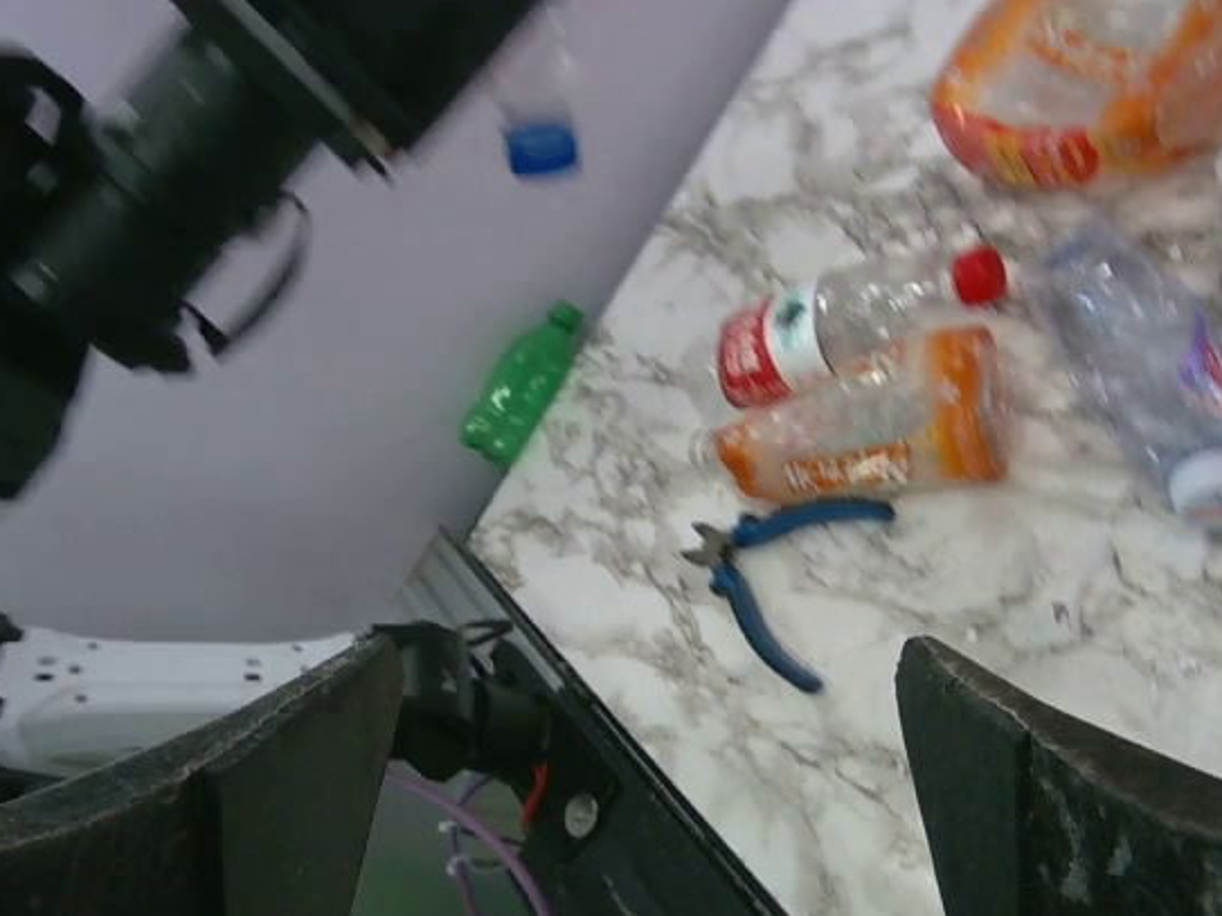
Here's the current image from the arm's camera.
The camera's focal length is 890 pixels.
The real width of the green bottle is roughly 6.0 cm.
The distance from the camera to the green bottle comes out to 80.4 cm.
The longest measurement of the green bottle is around 15.8 cm.
